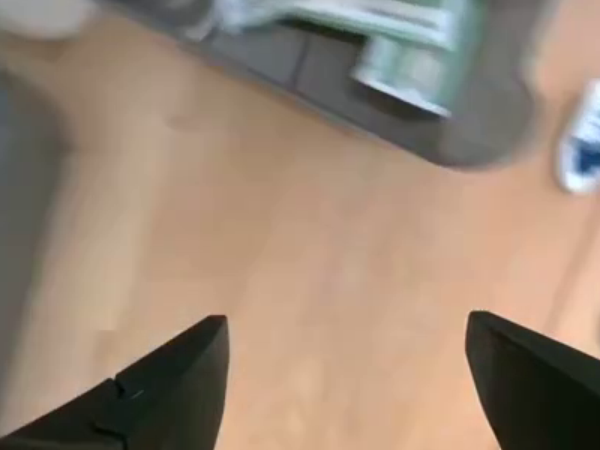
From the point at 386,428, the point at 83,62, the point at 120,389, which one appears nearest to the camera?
the point at 120,389

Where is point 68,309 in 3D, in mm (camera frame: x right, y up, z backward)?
(-95, -35, -198)

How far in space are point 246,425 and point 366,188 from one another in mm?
117

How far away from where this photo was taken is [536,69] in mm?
206

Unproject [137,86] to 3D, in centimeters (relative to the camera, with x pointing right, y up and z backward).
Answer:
(-6.3, 5.3, -18.9)

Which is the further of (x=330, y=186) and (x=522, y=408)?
(x=330, y=186)

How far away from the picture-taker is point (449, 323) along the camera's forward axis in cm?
21.7

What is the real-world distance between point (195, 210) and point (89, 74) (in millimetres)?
65

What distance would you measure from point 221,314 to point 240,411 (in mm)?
46

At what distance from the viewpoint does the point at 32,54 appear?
18.3 cm

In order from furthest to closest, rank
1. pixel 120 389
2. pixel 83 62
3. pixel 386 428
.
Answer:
1. pixel 386 428
2. pixel 83 62
3. pixel 120 389

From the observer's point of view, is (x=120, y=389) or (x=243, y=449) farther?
(x=243, y=449)

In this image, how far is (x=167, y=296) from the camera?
7.94 inches

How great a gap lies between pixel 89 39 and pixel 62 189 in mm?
58

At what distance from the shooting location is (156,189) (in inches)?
7.68

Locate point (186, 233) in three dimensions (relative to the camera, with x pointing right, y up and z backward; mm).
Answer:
(-46, -3, -199)

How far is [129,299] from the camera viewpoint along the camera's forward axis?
0.656ft

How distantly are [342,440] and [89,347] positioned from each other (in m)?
0.12

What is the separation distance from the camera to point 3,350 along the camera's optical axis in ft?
0.65

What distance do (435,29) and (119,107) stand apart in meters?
0.12

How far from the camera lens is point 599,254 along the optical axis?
0.722ft

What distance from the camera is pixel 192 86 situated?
19.1 cm

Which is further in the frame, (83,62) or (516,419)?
(83,62)
